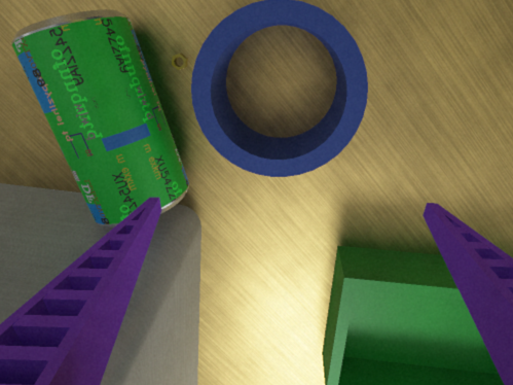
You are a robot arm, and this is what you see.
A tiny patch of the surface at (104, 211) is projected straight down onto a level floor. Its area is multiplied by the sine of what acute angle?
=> roughly 75°
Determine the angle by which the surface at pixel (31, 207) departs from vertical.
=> roughly 0°
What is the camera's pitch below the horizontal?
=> roughly 64°
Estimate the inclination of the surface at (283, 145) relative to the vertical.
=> roughly 0°
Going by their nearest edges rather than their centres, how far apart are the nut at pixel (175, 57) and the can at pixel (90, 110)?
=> roughly 17 mm
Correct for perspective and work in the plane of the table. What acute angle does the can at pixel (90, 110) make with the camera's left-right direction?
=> roughly 75°
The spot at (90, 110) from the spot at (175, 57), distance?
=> roughly 71 mm
